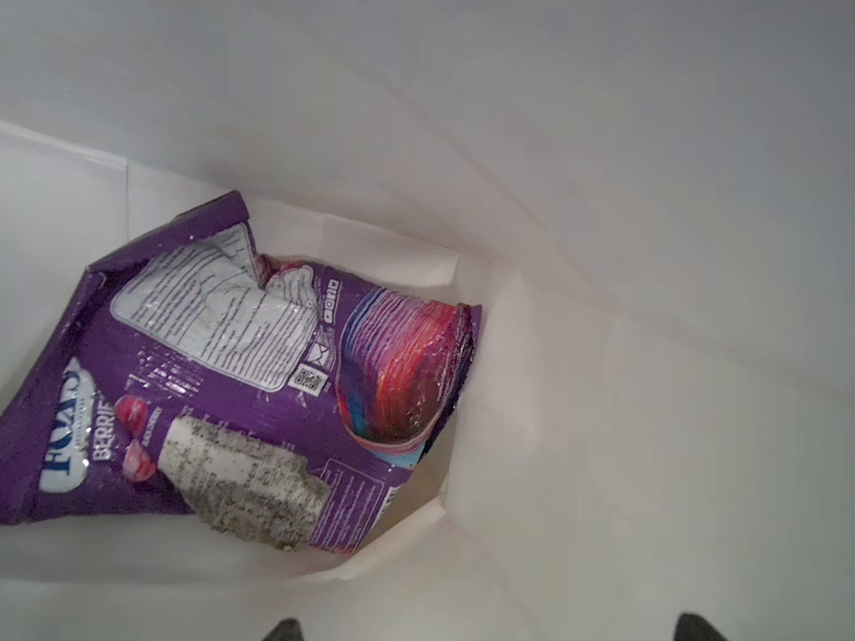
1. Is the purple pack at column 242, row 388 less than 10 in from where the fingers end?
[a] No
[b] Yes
[b] Yes
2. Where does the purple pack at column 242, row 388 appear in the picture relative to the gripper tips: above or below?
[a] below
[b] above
[b] above
